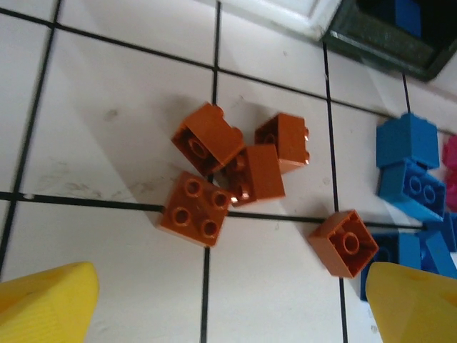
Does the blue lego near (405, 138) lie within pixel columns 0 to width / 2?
No
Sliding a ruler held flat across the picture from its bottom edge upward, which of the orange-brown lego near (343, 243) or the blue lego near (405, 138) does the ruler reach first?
The orange-brown lego
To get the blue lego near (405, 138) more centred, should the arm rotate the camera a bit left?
No
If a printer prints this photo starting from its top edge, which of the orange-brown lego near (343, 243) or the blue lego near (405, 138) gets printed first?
The blue lego
